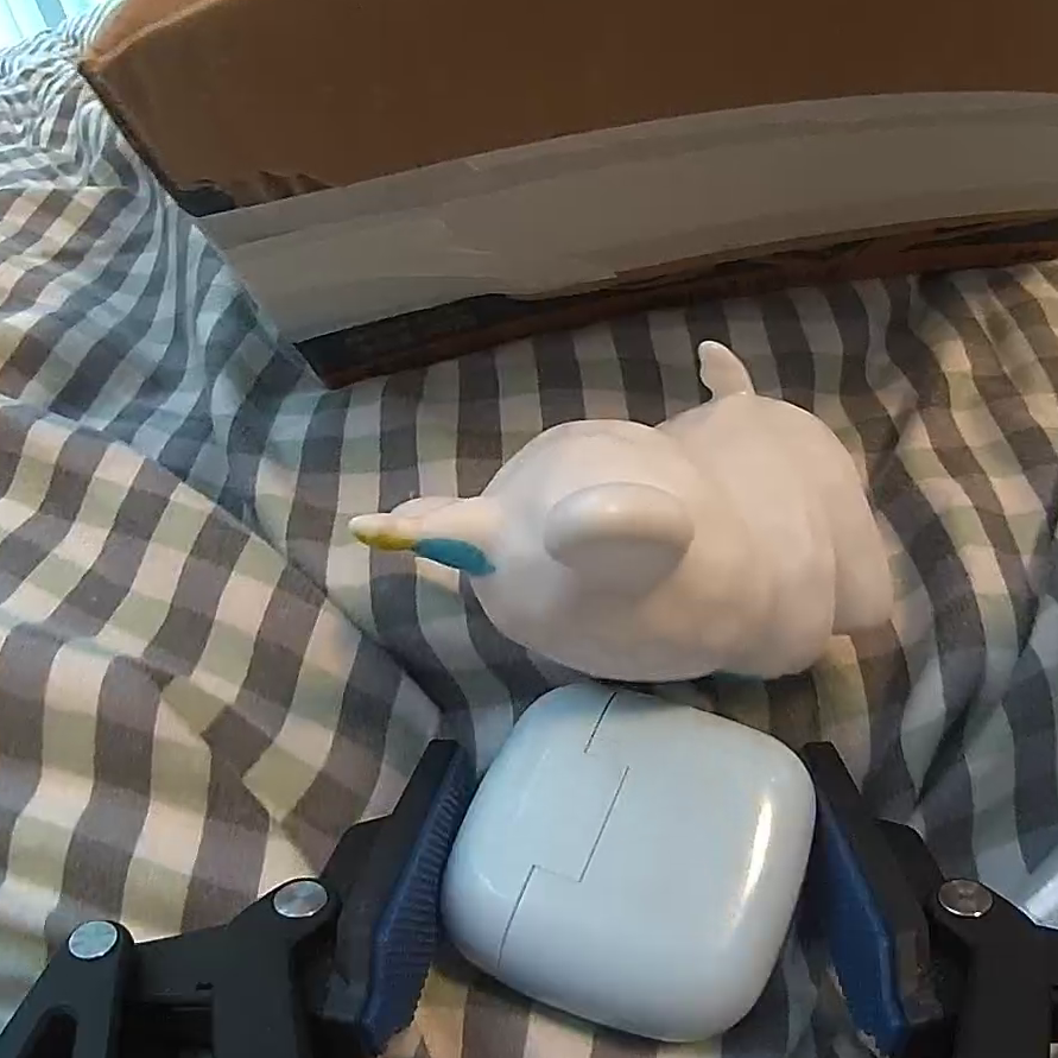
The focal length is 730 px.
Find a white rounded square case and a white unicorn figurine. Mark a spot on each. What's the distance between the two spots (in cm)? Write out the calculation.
White rounded square case: at (633, 889), depth ≈ 9.0 cm
White unicorn figurine: at (692, 557), depth ≈ 9.1 cm
Gap in the image plane ≈ 4.4 cm
Depth gap = 9.1 − 9.0 = 0.1 cm
Distance = √(gap in the image plane² + depth gap²) = √(4.4² + 0.1²) = 4.4 cm
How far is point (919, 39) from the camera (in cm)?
9.8
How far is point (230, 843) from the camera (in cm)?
8.1
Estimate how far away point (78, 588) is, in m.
0.109
